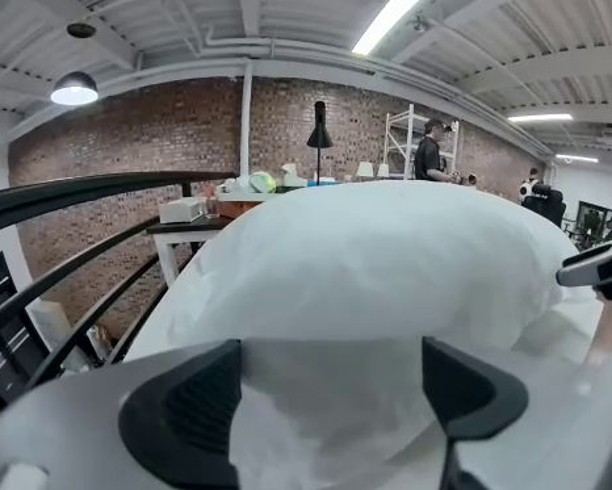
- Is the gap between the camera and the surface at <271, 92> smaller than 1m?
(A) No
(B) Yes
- (A) No
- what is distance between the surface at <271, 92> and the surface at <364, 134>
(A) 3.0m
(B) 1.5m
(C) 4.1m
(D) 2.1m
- (B) 1.5m
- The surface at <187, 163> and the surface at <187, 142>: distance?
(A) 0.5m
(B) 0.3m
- (B) 0.3m
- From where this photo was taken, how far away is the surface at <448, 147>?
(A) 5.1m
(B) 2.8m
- (B) 2.8m
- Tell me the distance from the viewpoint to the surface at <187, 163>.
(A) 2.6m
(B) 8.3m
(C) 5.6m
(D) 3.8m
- (A) 2.6m
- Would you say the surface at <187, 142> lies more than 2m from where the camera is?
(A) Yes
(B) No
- (A) Yes
